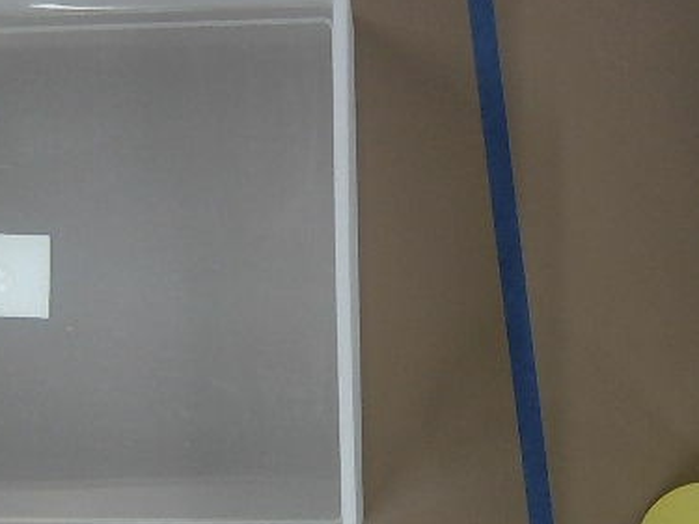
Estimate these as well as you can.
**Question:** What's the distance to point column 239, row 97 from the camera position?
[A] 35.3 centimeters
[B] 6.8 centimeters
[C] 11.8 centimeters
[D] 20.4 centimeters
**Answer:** [A]

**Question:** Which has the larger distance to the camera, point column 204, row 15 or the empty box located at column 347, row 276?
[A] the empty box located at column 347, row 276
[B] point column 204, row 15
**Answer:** [B]

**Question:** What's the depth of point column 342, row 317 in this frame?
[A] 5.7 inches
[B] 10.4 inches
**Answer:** [B]

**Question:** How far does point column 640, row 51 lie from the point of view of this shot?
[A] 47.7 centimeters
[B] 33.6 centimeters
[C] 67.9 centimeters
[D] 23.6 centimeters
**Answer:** [B]

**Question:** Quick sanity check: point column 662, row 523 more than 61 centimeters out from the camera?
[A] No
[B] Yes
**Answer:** [A]

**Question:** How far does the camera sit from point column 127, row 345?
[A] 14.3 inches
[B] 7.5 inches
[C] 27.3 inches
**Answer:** [A]

